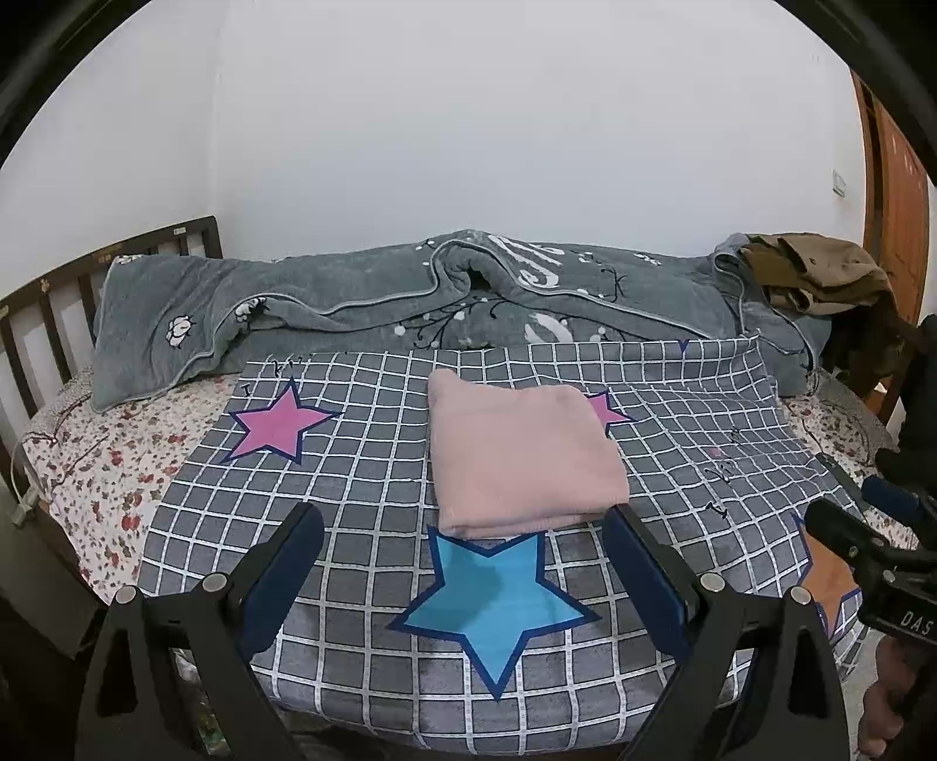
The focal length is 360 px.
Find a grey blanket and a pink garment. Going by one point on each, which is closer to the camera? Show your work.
Grey blanket: pixel (174, 318), depth ≈ 56.4 cm
Pink garment: pixel (522, 460), depth ≈ 34.5 cm
Compare the depths: 34.5 < 56.4
Answer: pink garment
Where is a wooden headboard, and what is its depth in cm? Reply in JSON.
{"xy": [174, 239], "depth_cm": 72.0}
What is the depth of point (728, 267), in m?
0.595
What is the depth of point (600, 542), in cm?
31.3
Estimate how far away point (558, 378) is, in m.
0.587
